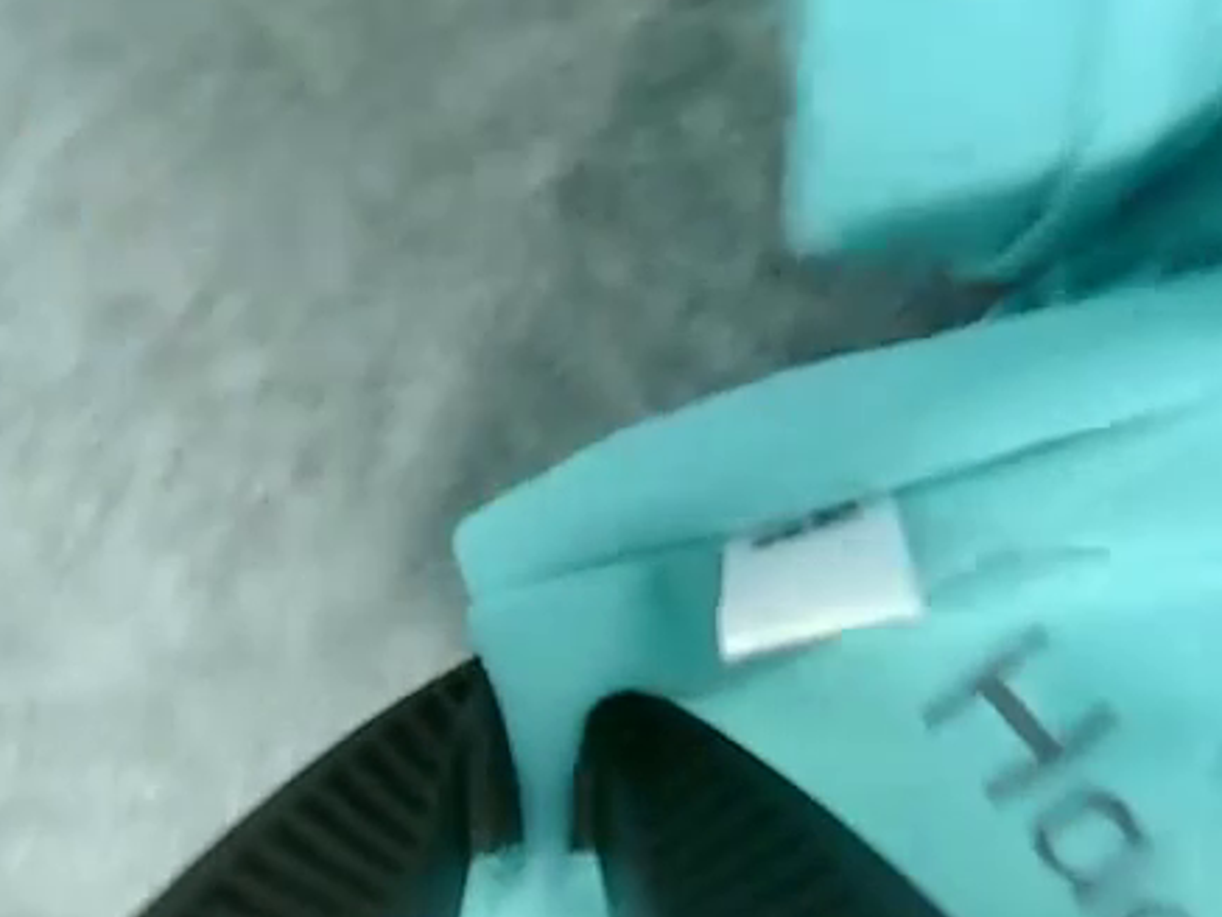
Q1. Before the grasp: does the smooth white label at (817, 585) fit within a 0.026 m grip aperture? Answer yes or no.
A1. yes

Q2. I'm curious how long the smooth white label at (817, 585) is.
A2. 0.020 m

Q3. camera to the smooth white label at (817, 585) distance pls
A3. 0.127 m

